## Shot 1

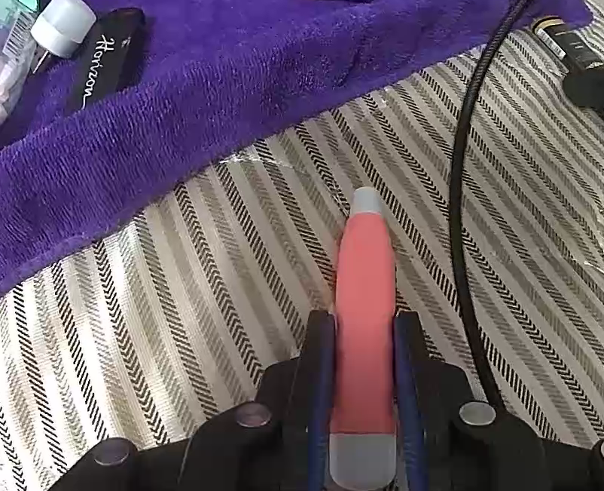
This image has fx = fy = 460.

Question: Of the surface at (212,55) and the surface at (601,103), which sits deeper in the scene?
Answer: The surface at (601,103) is more distant.

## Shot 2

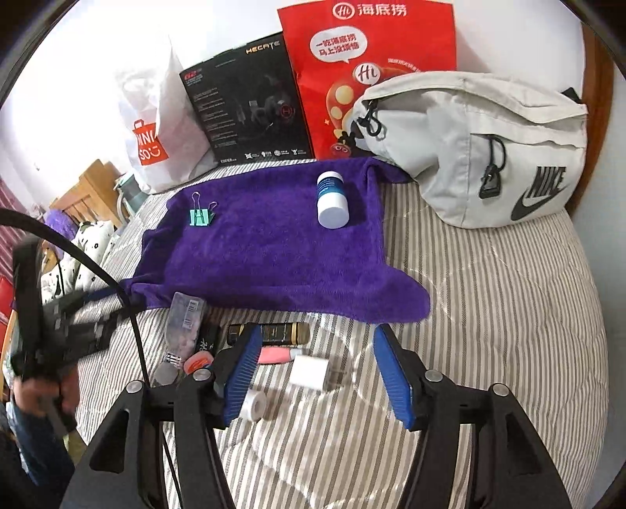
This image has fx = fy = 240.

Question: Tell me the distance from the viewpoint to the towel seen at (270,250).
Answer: 11.2 inches, roughly.

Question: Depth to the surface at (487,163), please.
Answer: Roughly 7.0 inches.

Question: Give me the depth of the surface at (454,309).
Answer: It's about 8.1 inches away.

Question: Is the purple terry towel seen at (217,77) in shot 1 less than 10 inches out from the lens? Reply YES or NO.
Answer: YES

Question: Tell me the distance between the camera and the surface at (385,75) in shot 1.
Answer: Its depth is about 6.7 inches.

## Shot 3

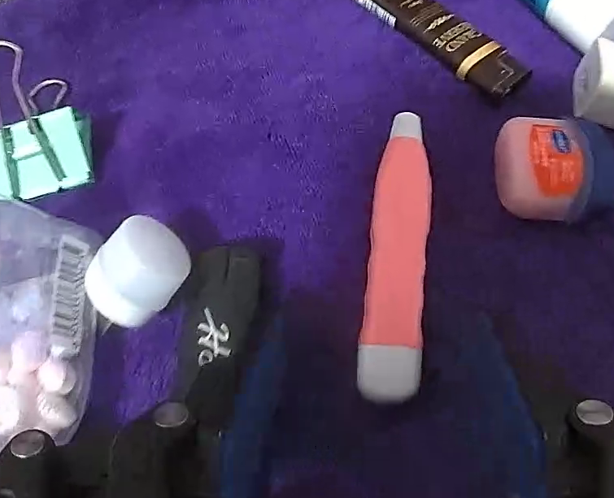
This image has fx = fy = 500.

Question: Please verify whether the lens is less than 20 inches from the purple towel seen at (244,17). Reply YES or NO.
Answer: YES

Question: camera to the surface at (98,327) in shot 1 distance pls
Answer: The surface at (98,327) in shot 1 sits about 4.9 inches away.

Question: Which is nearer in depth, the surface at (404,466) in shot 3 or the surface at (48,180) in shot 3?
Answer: The surface at (404,466) in shot 3 is the nearer one.

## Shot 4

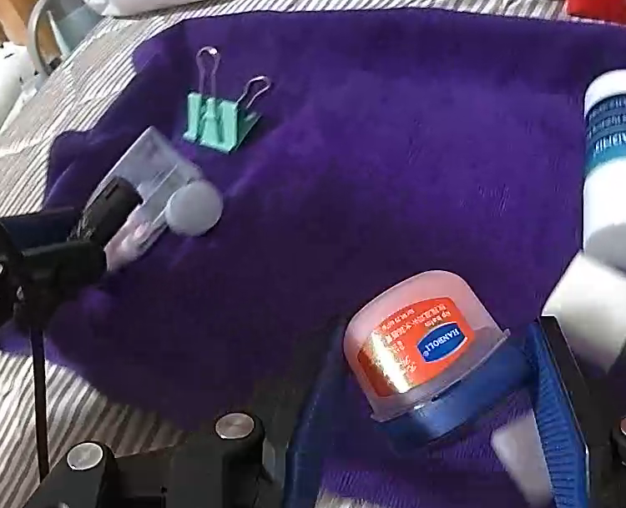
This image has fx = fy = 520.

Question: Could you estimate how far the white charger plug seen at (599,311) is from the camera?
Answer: It's 5.5 inches away.

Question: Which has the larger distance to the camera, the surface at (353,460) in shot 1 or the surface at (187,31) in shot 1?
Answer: The surface at (187,31) in shot 1 sits farther back.

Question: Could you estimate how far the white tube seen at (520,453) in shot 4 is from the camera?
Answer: Close to 5.1 inches.

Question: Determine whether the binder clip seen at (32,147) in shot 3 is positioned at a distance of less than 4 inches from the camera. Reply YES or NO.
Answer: NO

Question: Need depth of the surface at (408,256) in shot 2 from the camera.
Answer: It's roughly 9.9 inches from the lens.

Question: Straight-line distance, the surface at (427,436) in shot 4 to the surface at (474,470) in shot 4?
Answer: Roughly 2.8 inches.

